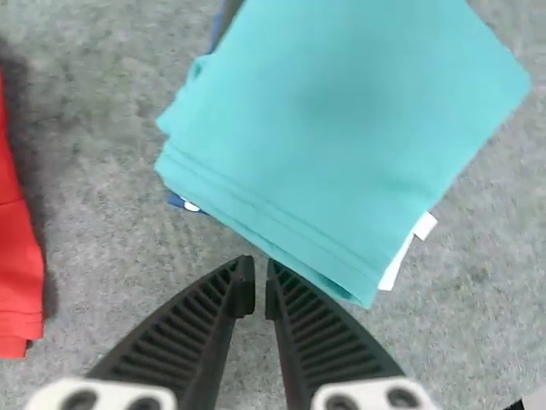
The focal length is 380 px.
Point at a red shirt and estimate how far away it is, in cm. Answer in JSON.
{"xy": [17, 282], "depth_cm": 25.9}
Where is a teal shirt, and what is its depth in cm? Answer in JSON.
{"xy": [341, 145], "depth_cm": 19.7}
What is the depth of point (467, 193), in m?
0.289
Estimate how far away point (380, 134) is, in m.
0.198
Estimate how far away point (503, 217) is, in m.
0.293
